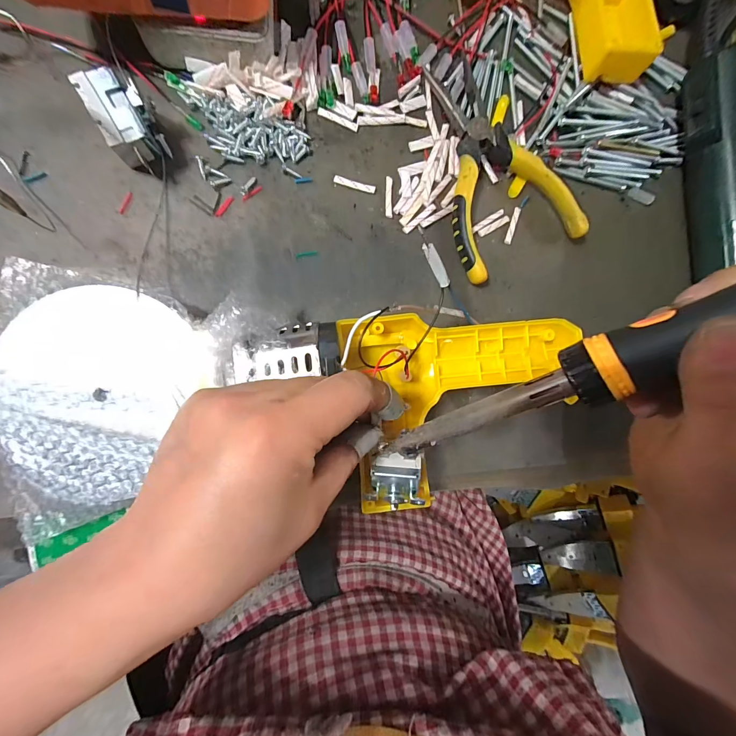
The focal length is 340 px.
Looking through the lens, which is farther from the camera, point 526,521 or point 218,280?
point 526,521

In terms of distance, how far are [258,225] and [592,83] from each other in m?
0.270

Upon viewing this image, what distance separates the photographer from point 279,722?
0.524 ft

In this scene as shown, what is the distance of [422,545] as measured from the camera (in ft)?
0.959

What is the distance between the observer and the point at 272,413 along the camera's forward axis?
118 millimetres

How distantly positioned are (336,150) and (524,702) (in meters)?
0.342

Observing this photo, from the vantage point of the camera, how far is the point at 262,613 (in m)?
0.247

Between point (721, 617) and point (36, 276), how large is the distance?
38.0 cm

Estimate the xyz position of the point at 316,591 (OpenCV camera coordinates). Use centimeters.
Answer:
(-3.8, 16.5, 25.1)

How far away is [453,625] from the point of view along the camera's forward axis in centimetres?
23.3

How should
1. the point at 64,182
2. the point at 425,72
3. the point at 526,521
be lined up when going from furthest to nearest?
the point at 526,521, the point at 425,72, the point at 64,182

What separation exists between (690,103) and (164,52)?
1.189 feet

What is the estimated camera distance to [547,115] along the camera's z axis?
253mm

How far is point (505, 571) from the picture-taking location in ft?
1.150

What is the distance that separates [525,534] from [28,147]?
43.64 inches

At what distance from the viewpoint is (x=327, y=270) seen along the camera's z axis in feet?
0.759

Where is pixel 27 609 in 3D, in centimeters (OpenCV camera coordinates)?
(-11.4, 8.1, 11.5)

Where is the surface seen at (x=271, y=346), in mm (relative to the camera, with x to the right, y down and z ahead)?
(-50, -11, 175)

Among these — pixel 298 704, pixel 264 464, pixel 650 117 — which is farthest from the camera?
pixel 650 117

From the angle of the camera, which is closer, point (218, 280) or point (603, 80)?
point (218, 280)

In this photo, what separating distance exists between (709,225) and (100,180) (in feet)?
1.393

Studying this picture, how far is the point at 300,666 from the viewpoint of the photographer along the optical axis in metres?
0.197

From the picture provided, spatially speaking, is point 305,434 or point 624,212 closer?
point 305,434
